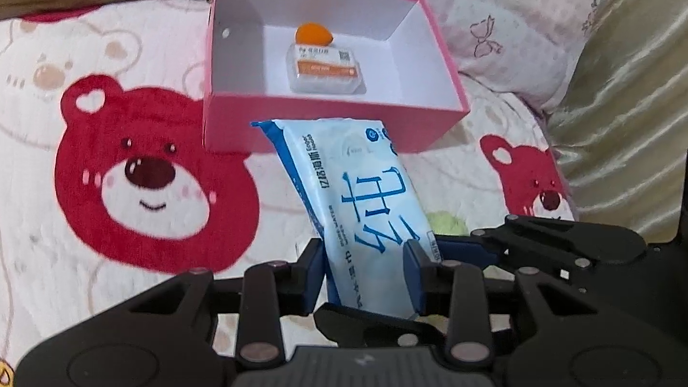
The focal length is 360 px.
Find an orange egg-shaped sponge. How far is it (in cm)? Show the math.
Pixel: (312, 34)
Endpoints: (295, 32), (332, 35)
Size in pixels = √((332 − 295)² + (35 − 32)²) = 37 px
Actual size ≈ 4.9 cm
Depth = focal length × actual size ÷ size in pixels = 360 × 4.9 ÷ 37 = 47.7 cm
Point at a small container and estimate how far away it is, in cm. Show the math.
Pixel: (314, 68)
Endpoints: (287, 67), (359, 71)
Size in pixels = √((359 − 287)² + (71 − 67)²) = 72 px
Actual size ≈ 9.3 cm
Depth = focal length × actual size ÷ size in pixels = 360 × 9.3 ÷ 72 = 46.5 cm
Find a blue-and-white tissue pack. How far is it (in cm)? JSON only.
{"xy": [347, 173], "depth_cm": 15.9}
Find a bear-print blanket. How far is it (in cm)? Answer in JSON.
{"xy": [101, 194], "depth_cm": 28.3}
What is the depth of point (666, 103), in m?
0.638
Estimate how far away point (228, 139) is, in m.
0.341
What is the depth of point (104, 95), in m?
0.326
